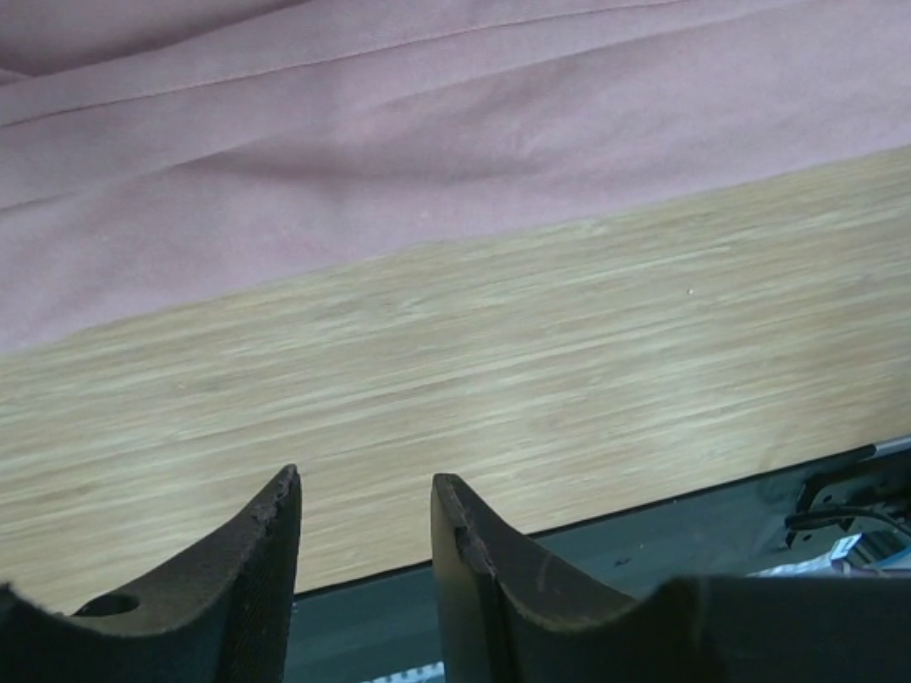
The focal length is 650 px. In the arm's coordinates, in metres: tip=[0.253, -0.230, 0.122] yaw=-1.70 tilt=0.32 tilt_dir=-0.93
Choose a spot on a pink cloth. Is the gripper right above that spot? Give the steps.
Pink cloth: pixel (76, 164)
Going straight down, the gripper lands at: (303, 275)
Gap right in the picture ≈ -0.061 m
Gap up in the picture ≈ 0.050 m
Picture right, in the arm's axes = (cos(yaw), sin(yaw)) = (cos(-1.70), sin(-1.70)) = (-0.129, -0.992)
Picture up, in the arm's axes = (-sin(yaw), cos(yaw)) = (0.992, -0.129)
Move = gap right · picture right + gap up · picture up = -0.061 · (-0.129, -0.992) + 0.050 · (0.992, -0.129) = (0.057, 0.054) m
Target = tip + move = (0.253, -0.230) + (0.057, 0.054) = (0.310, -0.176) m
Distance to move = √(0.057² + 0.054²) = 0.079 m
Lined up (within 0.02 m)? 0.079 ≥ 0.02, so no
